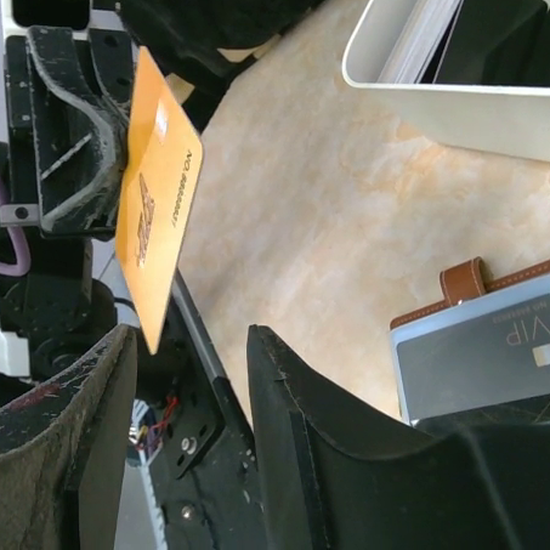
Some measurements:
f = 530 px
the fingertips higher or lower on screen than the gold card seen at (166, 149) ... lower
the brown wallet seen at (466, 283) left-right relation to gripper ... right
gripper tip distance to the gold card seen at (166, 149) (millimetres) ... 52
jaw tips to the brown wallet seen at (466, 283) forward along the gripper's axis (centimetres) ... 8.5
